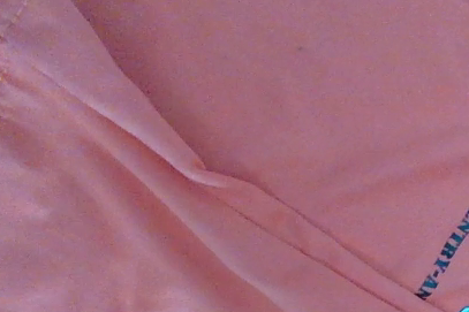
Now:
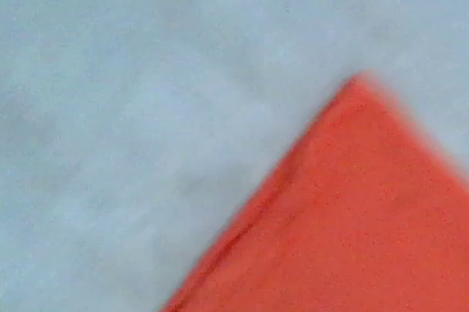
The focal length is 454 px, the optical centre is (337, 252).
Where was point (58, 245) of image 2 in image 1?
out of view
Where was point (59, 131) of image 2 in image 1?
out of view
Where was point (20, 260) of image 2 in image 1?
out of view
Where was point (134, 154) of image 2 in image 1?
out of view
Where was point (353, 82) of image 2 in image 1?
out of view
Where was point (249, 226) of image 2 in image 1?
out of view
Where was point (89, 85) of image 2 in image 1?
out of view
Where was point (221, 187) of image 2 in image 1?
out of view
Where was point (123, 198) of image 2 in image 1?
out of view
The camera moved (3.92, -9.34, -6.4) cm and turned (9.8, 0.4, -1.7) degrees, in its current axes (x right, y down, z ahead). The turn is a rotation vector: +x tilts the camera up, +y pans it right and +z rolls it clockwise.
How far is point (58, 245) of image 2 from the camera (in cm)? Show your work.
In image 1: out of view, so can't triangulate
Estimated depth ≈ 19.1 cm
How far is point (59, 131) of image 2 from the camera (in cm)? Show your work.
In image 1: out of view, so can't triangulate
Estimated depth ≈ 18.5 cm
